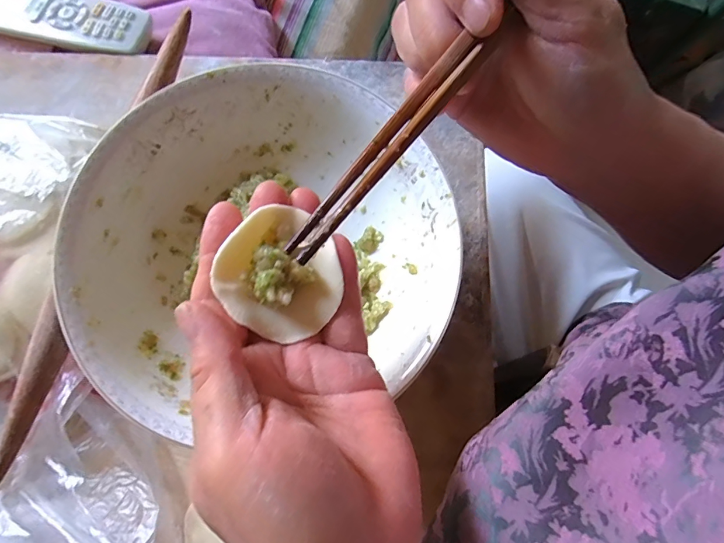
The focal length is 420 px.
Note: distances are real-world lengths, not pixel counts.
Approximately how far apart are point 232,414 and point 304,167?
0.21m

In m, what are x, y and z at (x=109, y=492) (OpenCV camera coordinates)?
(-0.154, 0.135, 0.258)

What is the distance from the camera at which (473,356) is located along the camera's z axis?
0.28 meters

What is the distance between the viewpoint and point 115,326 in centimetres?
24.2

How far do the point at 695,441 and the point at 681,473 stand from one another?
0.55 inches

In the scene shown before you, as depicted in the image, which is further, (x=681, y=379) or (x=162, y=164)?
(x=162, y=164)

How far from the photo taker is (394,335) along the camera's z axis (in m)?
0.25

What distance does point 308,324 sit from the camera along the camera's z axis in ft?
0.58

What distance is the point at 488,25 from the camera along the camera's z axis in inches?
5.94

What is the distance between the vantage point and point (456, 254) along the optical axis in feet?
0.76

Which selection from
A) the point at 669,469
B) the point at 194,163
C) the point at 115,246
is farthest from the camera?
the point at 194,163

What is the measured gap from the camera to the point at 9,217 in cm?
27.7

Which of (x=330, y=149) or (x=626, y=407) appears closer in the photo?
(x=626, y=407)

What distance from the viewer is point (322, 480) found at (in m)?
0.13

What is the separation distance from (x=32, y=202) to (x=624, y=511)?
36.8cm

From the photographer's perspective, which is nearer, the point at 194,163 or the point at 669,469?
the point at 669,469

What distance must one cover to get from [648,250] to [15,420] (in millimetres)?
397

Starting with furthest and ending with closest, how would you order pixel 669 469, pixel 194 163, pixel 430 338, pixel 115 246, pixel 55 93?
pixel 55 93, pixel 194 163, pixel 115 246, pixel 430 338, pixel 669 469

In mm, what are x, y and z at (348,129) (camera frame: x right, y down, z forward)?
(-9, -93, 278)

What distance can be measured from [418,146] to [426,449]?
0.18 meters

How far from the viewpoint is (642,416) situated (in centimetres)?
17.5

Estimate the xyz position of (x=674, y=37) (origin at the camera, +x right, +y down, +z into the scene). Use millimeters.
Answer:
(656, -490, 885)

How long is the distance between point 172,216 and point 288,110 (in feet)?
0.35
